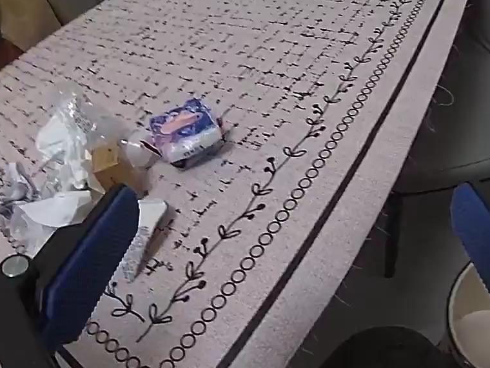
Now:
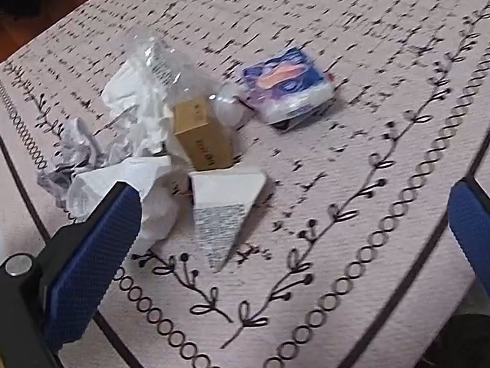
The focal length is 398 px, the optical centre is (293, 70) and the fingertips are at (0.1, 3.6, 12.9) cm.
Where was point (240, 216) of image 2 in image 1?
[146, 236]
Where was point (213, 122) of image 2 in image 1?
[124, 163]
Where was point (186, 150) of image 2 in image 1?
[102, 186]
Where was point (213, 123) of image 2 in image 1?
[123, 164]
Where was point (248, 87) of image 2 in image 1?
[154, 133]
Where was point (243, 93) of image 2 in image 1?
[150, 138]
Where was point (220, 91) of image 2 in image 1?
[130, 137]
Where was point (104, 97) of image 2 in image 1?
[37, 144]
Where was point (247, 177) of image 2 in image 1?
[151, 205]
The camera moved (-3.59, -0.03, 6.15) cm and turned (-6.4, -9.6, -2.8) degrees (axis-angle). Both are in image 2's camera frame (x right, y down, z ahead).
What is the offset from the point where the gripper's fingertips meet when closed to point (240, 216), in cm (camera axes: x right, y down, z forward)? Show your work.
Same point in image 1: (146, 236)
Lens distortion: too large to triangulate
Depth ≈ 22.5 cm
Right of the camera ≈ -3.2 cm
Down from the camera ≈ 8.7 cm
From the fingertips = (right, down, depth) - fingertips = (-3.2, 8.7, 22.5) - (0.1, 3.6, 12.9) = (-3.3, 5.1, 9.6) cm
Would the fingertips close on that exact spot? no
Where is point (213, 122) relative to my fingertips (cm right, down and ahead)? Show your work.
Same point in image 1: (124, 163)
Lens distortion: too large to triangulate
Depth ≈ 26.1 cm
Right of the camera = (x - centre x) × depth / focal length = (213 - 293) × 26.1 / 398 = -5.2 cm
Down from the camera = (y - centre y) × depth / focal length = (122 - 70) × 26.1 / 398 = 3.4 cm
From the fingertips = (right, down, depth) - fingertips = (-5.2, 3.4, 26.1) - (0.1, 3.6, 12.9) = (-5.3, -0.2, 13.2) cm
Would the fingertips close on that exact spot? no
